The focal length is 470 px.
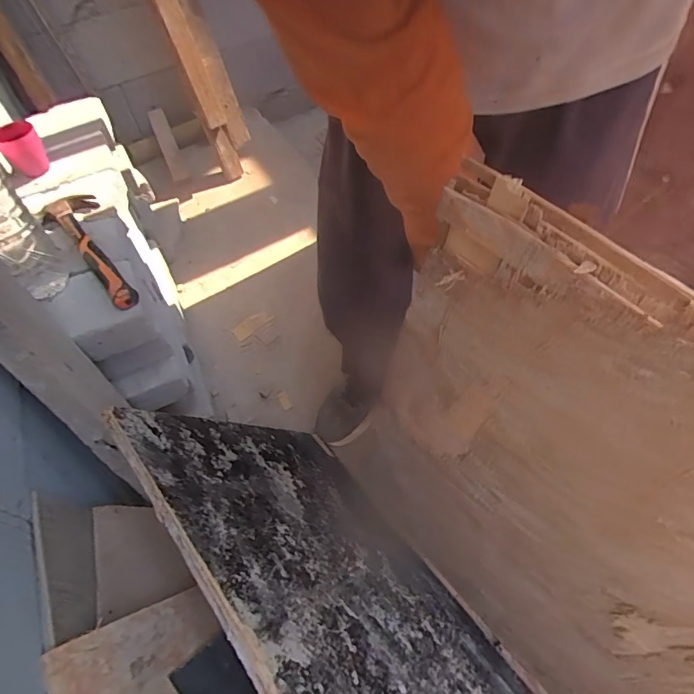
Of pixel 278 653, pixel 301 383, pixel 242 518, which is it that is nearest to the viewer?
pixel 278 653

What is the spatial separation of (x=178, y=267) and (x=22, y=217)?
651 millimetres

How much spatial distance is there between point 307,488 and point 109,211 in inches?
25.46

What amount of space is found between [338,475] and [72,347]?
49.4 cm

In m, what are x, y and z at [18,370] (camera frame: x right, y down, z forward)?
(-0.434, 0.031, 0.628)

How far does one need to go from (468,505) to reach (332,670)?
0.917ft

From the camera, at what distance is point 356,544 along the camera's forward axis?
703 mm

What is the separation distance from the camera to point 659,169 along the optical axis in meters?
0.76

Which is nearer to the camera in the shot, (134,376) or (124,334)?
(124,334)

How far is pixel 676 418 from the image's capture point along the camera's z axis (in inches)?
12.94

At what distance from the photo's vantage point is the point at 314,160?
1.83 metres

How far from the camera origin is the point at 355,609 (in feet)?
1.86

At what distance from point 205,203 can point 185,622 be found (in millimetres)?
1256

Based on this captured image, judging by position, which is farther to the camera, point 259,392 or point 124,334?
point 259,392

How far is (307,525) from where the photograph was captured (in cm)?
63.9

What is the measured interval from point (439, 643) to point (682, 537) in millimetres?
408

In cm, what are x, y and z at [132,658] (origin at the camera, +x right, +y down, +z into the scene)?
(-25.5, 37.2, 56.6)

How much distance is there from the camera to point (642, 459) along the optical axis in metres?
0.37

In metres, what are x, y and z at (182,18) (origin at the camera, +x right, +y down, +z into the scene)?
(-0.437, -0.871, 1.256)

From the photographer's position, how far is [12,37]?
1.18m

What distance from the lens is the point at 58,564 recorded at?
0.61 meters

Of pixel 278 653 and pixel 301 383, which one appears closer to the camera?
pixel 278 653

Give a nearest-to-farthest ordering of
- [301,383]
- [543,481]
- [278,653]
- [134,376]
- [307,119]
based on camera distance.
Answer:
1. [278,653]
2. [543,481]
3. [134,376]
4. [301,383]
5. [307,119]
